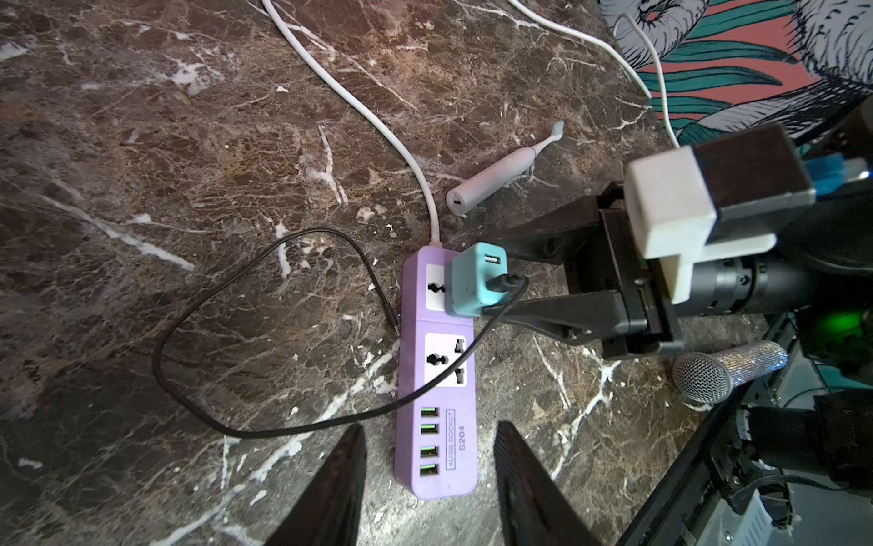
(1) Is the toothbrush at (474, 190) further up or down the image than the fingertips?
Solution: up
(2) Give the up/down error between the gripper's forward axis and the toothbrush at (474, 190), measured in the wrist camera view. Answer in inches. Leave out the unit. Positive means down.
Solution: -0.6
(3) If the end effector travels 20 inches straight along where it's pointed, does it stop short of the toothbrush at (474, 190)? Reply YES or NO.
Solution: NO
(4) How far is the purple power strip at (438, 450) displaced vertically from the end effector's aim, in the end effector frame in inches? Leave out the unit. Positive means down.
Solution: 4.0
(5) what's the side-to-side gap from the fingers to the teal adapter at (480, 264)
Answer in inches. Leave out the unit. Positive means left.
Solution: -1.3
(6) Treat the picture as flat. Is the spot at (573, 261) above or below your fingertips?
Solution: above
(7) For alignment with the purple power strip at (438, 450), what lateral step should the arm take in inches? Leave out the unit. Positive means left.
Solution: -0.2
